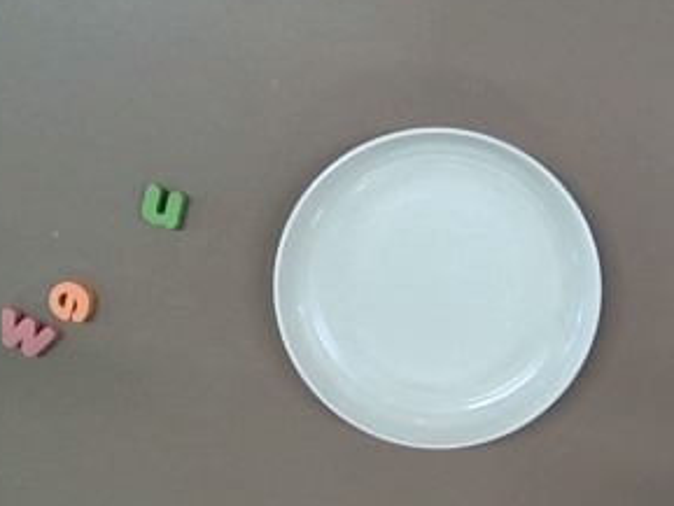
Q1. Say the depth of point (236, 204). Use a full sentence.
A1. Seen from the camera, point (236, 204) lies at a depth of 58.6cm.

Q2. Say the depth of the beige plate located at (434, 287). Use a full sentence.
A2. Seen from the camera, the beige plate located at (434, 287) lies at a depth of 56.6cm.

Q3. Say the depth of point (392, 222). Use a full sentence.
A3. Seen from the camera, point (392, 222) lies at a depth of 56.3cm.

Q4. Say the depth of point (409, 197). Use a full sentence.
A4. Seen from the camera, point (409, 197) lies at a depth of 55.9cm.

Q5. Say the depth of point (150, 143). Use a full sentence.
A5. Seen from the camera, point (150, 143) lies at a depth of 59.0cm.

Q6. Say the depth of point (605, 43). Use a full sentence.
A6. Seen from the camera, point (605, 43) lies at a depth of 53.0cm.

